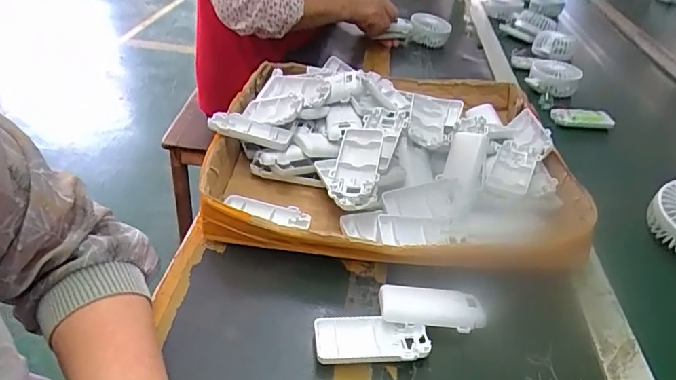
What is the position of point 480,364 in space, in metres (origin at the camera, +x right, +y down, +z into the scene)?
(0.120, 0.146, 0.405)

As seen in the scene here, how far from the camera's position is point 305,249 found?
1.576 ft

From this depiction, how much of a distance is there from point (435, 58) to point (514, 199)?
0.496 m

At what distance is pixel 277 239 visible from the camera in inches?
18.38

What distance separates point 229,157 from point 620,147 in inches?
23.65

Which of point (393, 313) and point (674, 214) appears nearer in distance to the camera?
point (393, 313)

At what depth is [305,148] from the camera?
55.7 cm

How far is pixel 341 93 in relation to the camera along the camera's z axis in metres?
0.610

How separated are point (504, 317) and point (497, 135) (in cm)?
27.1

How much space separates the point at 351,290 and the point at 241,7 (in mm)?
506

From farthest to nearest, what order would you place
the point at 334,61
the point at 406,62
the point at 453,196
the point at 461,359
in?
the point at 406,62 > the point at 334,61 > the point at 453,196 > the point at 461,359

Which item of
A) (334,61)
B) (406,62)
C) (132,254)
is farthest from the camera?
(406,62)

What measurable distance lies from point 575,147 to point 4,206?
76.0 centimetres

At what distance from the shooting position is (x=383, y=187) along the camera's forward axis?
529 mm

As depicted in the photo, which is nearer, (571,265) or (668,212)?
(571,265)

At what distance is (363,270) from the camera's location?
1.589 feet

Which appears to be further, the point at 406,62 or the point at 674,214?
the point at 406,62

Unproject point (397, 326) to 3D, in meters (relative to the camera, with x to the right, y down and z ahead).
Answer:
(0.052, 0.119, 0.422)

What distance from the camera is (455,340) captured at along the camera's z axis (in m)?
0.420

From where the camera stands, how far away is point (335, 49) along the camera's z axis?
0.956 m

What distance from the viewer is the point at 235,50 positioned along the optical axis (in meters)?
0.823

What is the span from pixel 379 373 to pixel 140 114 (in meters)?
1.962

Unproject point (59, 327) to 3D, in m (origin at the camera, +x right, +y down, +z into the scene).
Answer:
(-0.177, 0.087, 0.307)
